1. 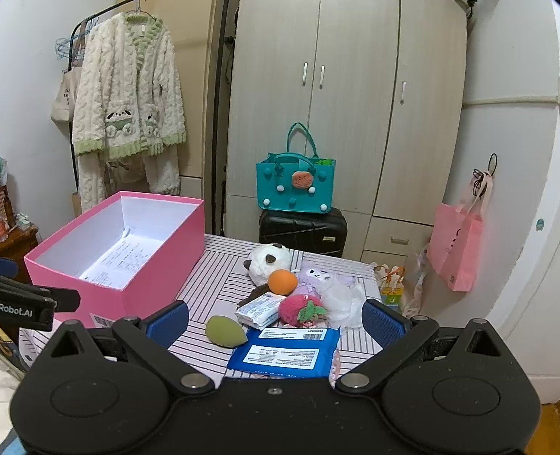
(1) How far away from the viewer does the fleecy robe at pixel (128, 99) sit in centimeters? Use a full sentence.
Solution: The estimated depth of the fleecy robe at pixel (128, 99) from the camera is 88.2 cm.
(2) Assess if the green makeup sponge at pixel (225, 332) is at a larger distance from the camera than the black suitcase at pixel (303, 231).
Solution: no
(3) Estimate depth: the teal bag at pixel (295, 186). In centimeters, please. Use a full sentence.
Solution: The camera sees the teal bag at pixel (295, 186) at a depth of 102.4 cm.
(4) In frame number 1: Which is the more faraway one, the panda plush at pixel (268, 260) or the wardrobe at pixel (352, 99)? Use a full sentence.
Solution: Measured from the camera, the farther of the panda plush at pixel (268, 260) and the wardrobe at pixel (352, 99) is the wardrobe.
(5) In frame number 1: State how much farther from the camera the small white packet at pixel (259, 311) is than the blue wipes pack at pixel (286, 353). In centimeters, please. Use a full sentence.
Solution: The small white packet at pixel (259, 311) is more remote from the camera than the blue wipes pack at pixel (286, 353) by 7.1 cm.
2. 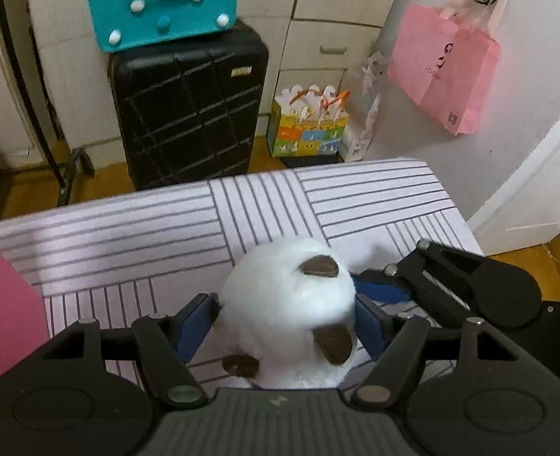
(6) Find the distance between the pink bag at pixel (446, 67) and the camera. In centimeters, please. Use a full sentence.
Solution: Measured from the camera, the pink bag at pixel (446, 67) is 65.1 cm away.
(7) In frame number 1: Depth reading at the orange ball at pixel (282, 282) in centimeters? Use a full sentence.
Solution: The estimated depth of the orange ball at pixel (282, 282) from the camera is 41.3 cm.
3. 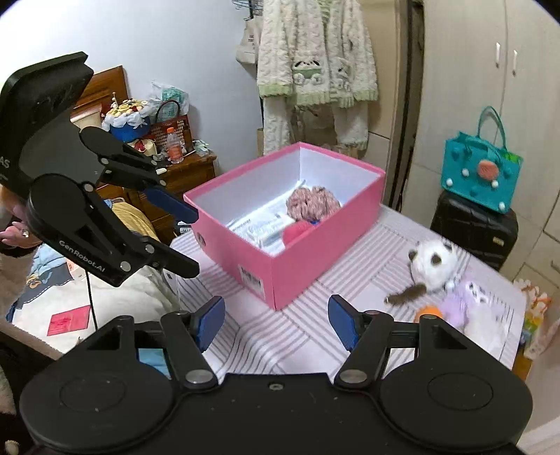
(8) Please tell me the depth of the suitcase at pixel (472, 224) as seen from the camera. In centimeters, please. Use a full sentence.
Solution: Relative to the camera, the suitcase at pixel (472, 224) sits at a depth of 74.1 cm.
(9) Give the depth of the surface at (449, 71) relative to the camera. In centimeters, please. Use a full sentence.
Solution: The estimated depth of the surface at (449, 71) from the camera is 68.0 cm.
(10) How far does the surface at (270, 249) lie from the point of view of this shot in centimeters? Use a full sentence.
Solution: Seen from the camera, the surface at (270, 249) lies at a depth of 44.7 cm.
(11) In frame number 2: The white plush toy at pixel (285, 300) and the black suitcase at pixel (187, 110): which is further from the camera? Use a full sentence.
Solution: Of the pair the white plush toy at pixel (285, 300) and the black suitcase at pixel (187, 110), the one farther out is the black suitcase.
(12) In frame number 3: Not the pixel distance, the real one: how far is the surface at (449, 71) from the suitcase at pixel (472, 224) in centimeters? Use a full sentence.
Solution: The vector from the surface at (449, 71) to the suitcase at pixel (472, 224) has a length of 60.6 cm.
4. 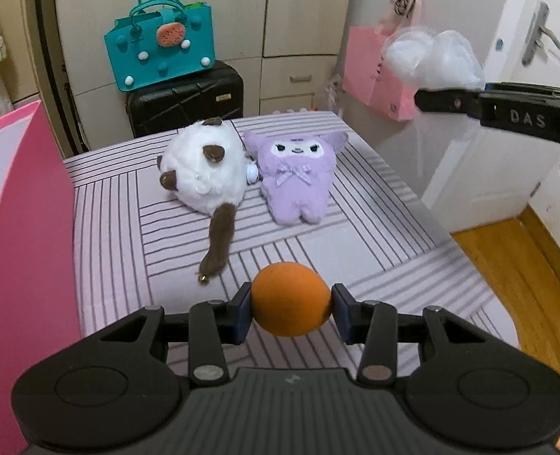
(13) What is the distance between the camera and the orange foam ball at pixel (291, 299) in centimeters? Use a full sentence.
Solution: From the lens, the orange foam ball at pixel (291, 299) is about 12.5 cm away.
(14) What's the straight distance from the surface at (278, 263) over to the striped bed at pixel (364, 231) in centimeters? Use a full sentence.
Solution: The actual distance between the surface at (278, 263) and the striped bed at pixel (364, 231) is close to 14.4 cm.
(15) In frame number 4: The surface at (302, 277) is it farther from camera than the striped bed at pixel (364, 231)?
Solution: no
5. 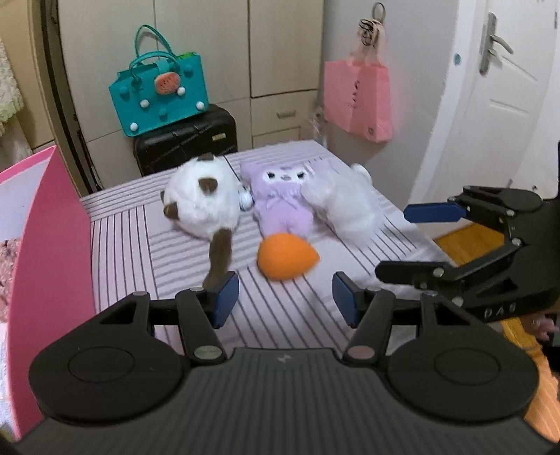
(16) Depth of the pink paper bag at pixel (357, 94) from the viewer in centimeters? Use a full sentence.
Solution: The image puts the pink paper bag at pixel (357, 94) at a depth of 83.0 cm.
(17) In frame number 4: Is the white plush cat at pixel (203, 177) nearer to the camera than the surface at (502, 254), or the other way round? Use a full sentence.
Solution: Weighing the surface at (502, 254) against the white plush cat at pixel (203, 177) for camera distance, the nearer is the white plush cat at pixel (203, 177).
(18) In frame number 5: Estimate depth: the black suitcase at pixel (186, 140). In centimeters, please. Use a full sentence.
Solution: The estimated depth of the black suitcase at pixel (186, 140) from the camera is 77.1 cm.
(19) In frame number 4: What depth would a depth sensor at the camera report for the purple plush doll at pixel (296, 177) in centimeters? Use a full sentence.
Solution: Looking through the camera, the purple plush doll at pixel (296, 177) is about 24.6 cm away.
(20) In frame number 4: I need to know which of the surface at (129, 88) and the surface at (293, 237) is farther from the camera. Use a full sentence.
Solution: Comparing how far the surface at (129, 88) and the surface at (293, 237) are from the camera, the farther is the surface at (129, 88).
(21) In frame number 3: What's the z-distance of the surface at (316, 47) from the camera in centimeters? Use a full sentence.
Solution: From where the picture was taken, the surface at (316, 47) is about 81.5 cm away.
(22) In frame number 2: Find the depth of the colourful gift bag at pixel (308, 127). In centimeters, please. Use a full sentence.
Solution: From the lens, the colourful gift bag at pixel (308, 127) is about 104.6 cm away.
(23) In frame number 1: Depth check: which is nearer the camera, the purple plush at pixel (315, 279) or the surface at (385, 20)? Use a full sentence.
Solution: Out of the purple plush at pixel (315, 279) and the surface at (385, 20), closest to the camera is the purple plush at pixel (315, 279).
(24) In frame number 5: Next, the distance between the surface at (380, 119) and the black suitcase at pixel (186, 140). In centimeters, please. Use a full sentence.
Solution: The segment joining the surface at (380, 119) and the black suitcase at pixel (186, 140) has a length of 63.7 cm.
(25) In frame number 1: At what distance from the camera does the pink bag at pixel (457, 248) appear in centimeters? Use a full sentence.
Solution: Measured from the camera, the pink bag at pixel (457, 248) is 83.1 cm away.
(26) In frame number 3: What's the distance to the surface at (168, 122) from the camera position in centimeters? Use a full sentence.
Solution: The distance from the camera to the surface at (168, 122) comes out to 116.8 cm.
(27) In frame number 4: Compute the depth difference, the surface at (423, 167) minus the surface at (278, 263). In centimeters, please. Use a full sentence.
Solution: Taking the surface at (278, 263) as the reference, the surface at (423, 167) is farther away by 68.2 cm.
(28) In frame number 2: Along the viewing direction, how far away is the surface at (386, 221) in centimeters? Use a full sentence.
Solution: The surface at (386, 221) has a depth from the camera of 25.8 cm.
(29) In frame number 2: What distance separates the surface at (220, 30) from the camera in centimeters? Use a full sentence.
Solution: Measured from the camera, the surface at (220, 30) is 59.5 cm away.
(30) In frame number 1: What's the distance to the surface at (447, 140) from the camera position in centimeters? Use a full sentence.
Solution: The camera is separated from the surface at (447, 140) by 103.3 cm.
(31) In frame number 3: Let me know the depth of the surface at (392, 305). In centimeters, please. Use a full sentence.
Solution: From the lens, the surface at (392, 305) is about 34.8 cm away.
